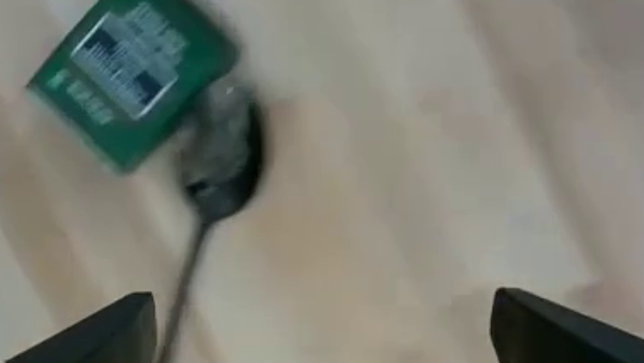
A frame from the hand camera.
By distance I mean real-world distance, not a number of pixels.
Operator: So how far is the spot at pixel (40, 210) from the spot at pixel (602, 5)?
Robot: ~28.7 cm
Operator: Can you tell how far the spot at pixel (40, 210) is from the camera?
Robot: ~27.3 cm
Operator: How far does the spot at pixel (411, 16) lie from the point of view of this shot?
Robot: ~27.0 cm
Operator: Find the distance between the spot at pixel (505, 172) and the camera.
Robot: ~26.8 cm
Operator: Could you work out the distance between the spot at pixel (215, 106) and the spot at pixel (253, 218)?
Robot: ~5.7 cm
